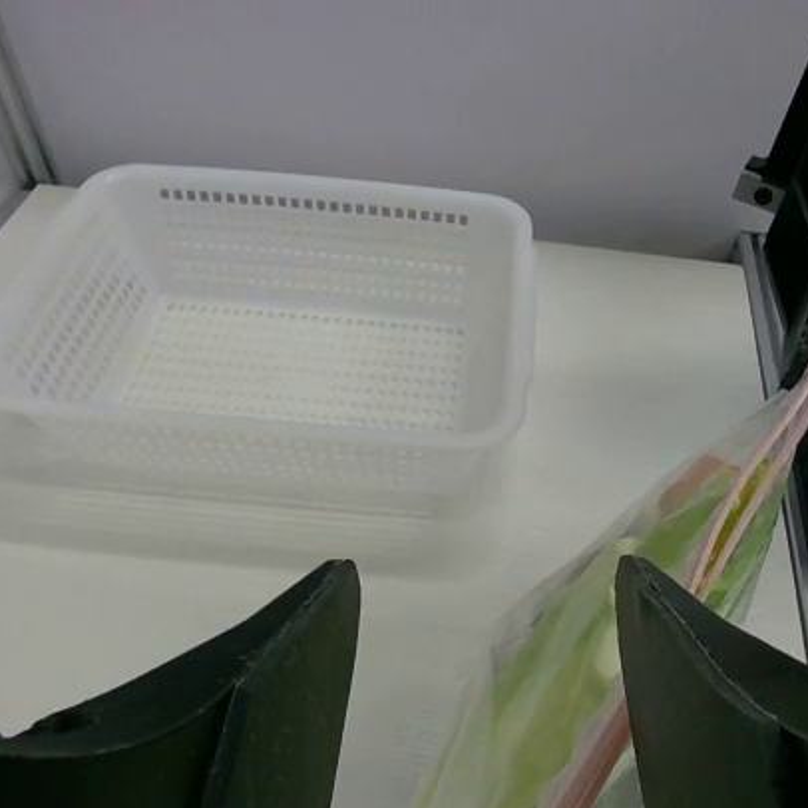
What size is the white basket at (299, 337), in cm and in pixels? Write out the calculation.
Physical span ≈ 35.4 cm
Opposite edges: (0, 306), (530, 361)
Apparent span = √((530 - 0)² + (361 - 306)²) = 533 px
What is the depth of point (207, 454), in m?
0.510
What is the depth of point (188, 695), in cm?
8.3
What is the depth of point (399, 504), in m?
0.551
